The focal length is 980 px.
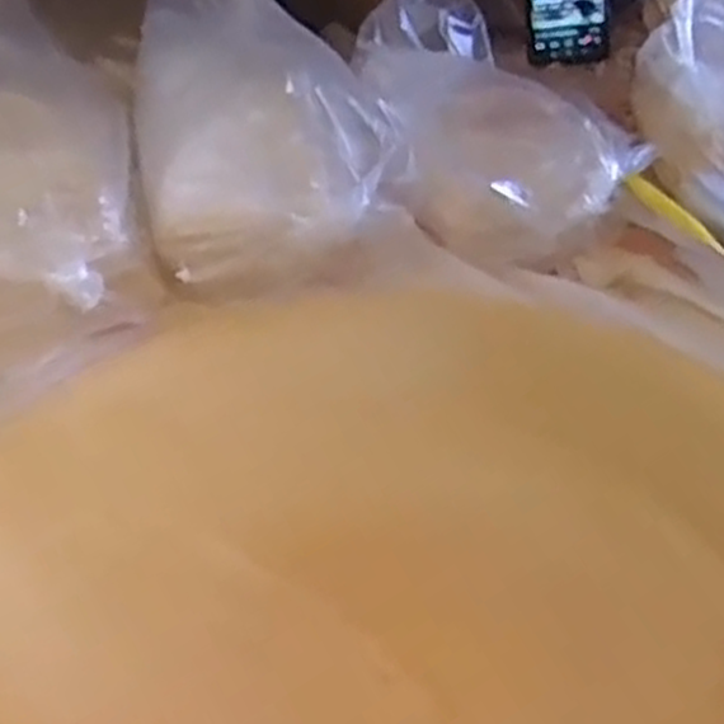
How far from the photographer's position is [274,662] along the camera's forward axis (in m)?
0.495

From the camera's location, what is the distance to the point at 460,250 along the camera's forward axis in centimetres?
74.2

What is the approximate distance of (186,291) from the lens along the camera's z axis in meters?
0.713

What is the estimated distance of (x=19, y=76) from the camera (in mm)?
716

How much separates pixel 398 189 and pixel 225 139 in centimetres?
13.8

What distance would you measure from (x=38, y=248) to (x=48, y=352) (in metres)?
0.082

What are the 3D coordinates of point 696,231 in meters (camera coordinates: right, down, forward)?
(0.230, -0.090, 0.668)

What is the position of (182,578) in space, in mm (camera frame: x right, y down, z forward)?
(-97, 117, 534)

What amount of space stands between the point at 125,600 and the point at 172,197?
28.0cm

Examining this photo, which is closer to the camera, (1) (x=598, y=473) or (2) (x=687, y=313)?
(1) (x=598, y=473)

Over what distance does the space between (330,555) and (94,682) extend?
0.138 metres

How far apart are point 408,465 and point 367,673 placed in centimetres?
14.8

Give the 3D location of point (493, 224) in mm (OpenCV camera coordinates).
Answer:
(98, -102, 725)

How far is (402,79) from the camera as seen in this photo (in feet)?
2.700

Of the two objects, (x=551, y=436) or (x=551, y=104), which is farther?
(x=551, y=104)

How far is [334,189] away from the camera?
2.257 ft

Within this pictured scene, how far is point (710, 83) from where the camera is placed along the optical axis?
28.83 inches

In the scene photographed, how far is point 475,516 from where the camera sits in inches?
22.15

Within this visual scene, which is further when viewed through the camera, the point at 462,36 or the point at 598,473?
the point at 462,36

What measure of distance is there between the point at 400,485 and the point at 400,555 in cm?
5.5

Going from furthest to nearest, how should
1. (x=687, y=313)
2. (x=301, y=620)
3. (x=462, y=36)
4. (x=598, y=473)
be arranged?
(x=462, y=36) → (x=687, y=313) → (x=598, y=473) → (x=301, y=620)

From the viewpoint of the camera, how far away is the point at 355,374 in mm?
668

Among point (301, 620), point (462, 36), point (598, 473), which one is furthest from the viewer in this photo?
point (462, 36)
